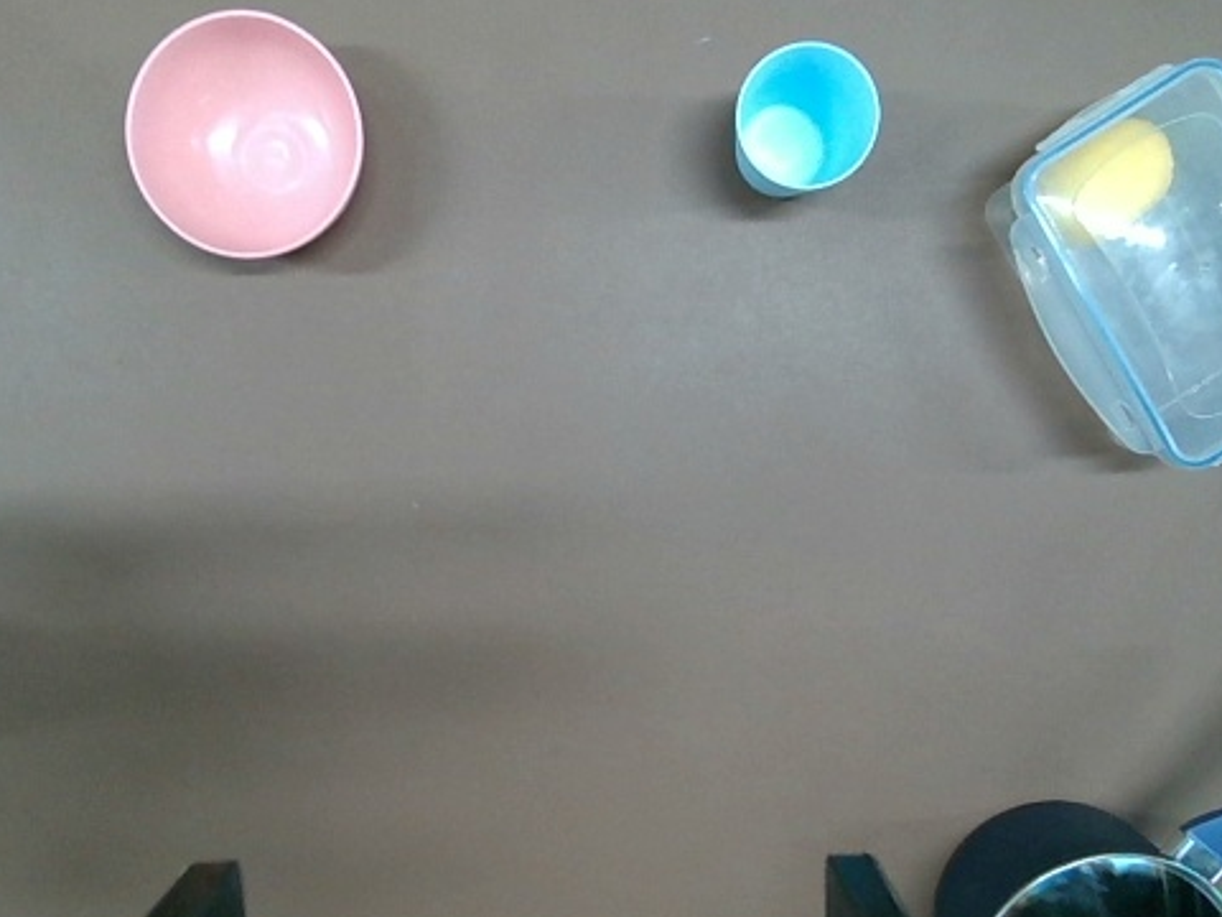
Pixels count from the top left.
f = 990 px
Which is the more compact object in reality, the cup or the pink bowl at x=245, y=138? The cup
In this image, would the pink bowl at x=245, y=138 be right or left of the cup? Left
